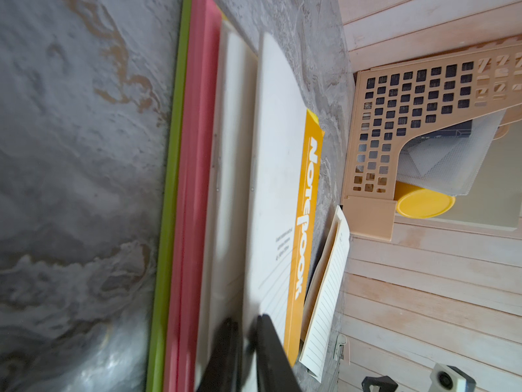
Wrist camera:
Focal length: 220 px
[request] If this photo were flipped horizontally, which side of the pink book seen at (202, 55) would the notebook seen at (324, 289) appear on, left or right?
[reply] left
[request] For the pink book seen at (202, 55) and the notebook seen at (324, 289) to be equally far from the camera by moving only the notebook seen at (324, 289), should the notebook seen at (324, 289) go toward the camera or away from the camera?
[reply] toward the camera
[request] Splitting the image with a vertical line between the pink book seen at (202, 55) and the notebook seen at (324, 289), is the notebook seen at (324, 289) in the right or left part?
[reply] right
[request] If the notebook seen at (324, 289) and the pink book seen at (202, 55) were towed in a line straight toward the camera, would the notebook seen at (324, 289) be in front?
[reply] no
[request] Turn the image upside down: which of the pink book seen at (202, 55) or the notebook seen at (324, 289) would now appear lower?
[reply] the pink book
